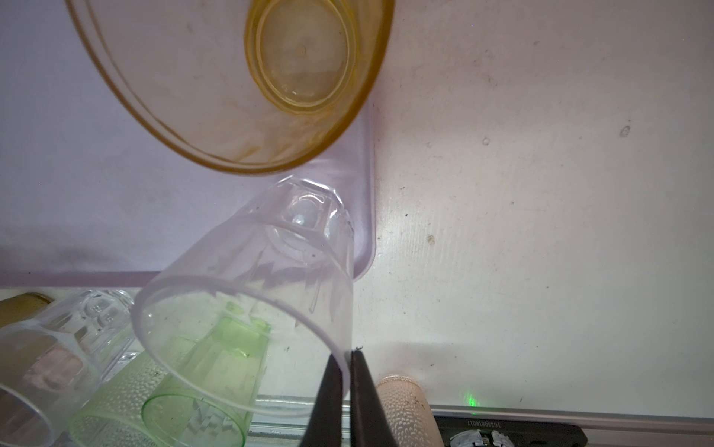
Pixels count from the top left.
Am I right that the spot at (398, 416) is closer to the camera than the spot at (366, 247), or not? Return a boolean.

false

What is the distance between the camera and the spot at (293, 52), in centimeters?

14.1

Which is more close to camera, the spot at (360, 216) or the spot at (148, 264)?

spot at (360, 216)

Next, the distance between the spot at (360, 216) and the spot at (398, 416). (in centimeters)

17.3

